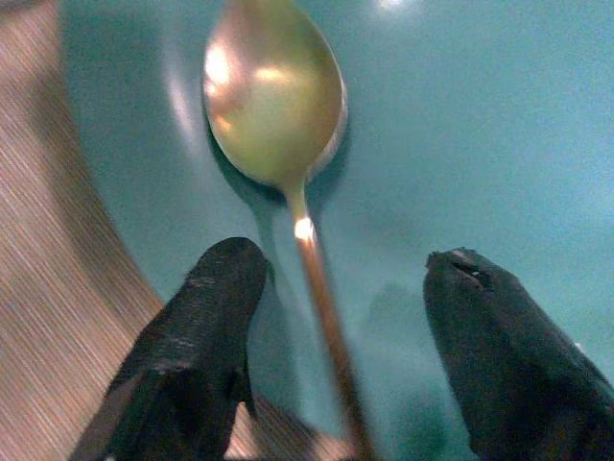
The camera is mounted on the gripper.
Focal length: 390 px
> Let me know the depth of point 247,72.
Options: 4.4 in | 6.2 in
4.4 in
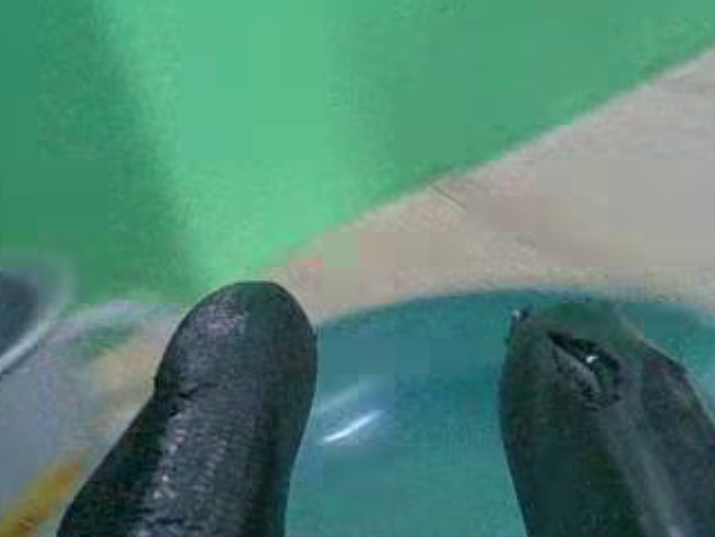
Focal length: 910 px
> Let me know the depth of point 484,72.
Options: 51.1 in | 17.6 in | 30.0 in
17.6 in
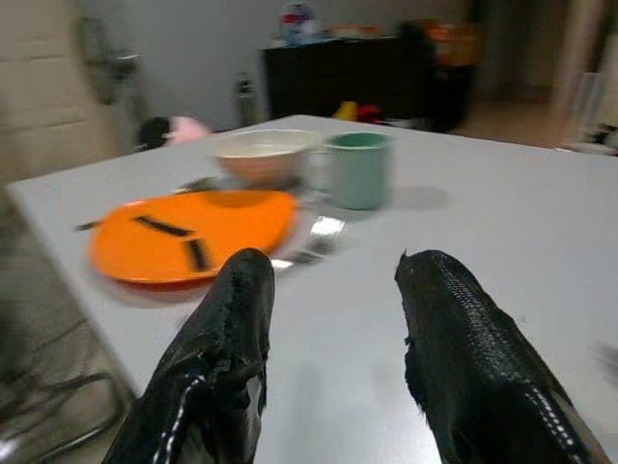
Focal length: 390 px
> Let me know the depth of point 318,408.
Options: 9.5 in | 6.6 in | 4.6 in
9.5 in
